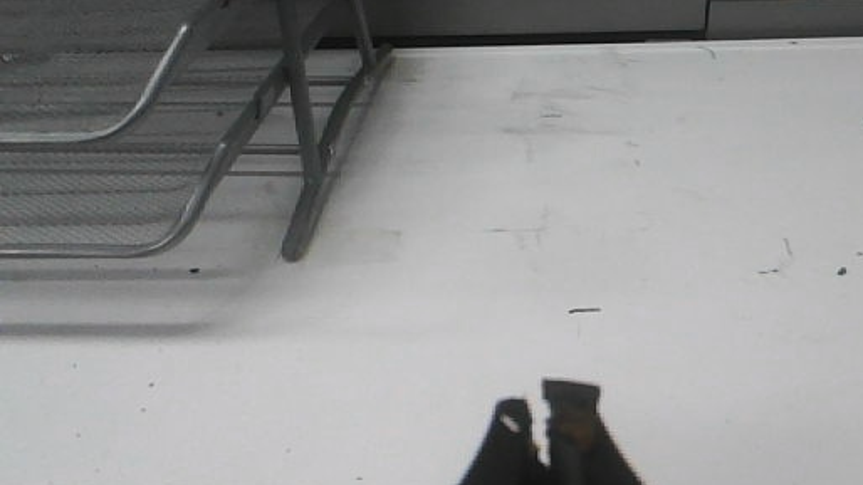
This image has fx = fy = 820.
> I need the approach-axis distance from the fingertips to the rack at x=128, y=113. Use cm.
About 22.6 centimetres along the axis.
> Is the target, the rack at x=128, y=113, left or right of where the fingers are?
That's left.
